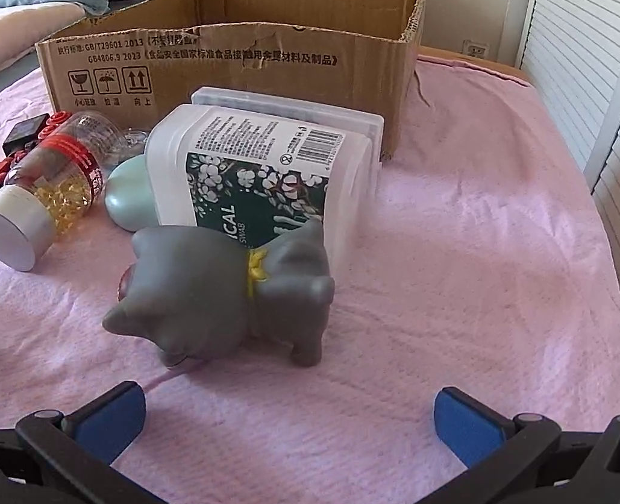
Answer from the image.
farther one between the grey toy cat at 228,287 and the point at 405,285	point at 405,285
camera depth of the point at 159,25 (cm)	39
closer to camera (the point at 585,216 vs the point at 502,395)	point at 502,395
the point at 377,201 z-depth (cm)	24
